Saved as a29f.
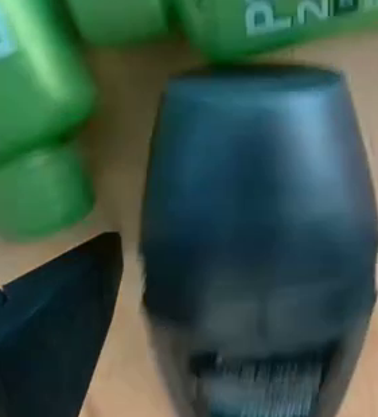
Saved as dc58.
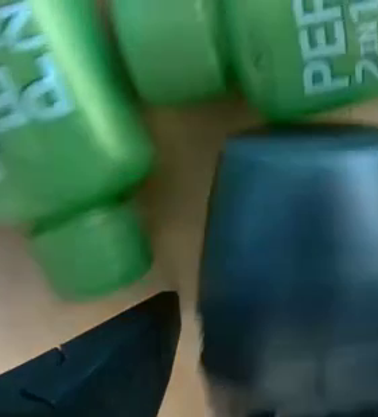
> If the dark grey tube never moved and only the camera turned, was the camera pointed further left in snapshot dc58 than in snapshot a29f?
Yes
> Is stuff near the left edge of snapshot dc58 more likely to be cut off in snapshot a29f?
Yes
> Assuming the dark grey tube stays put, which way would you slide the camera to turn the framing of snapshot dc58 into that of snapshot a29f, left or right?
Right
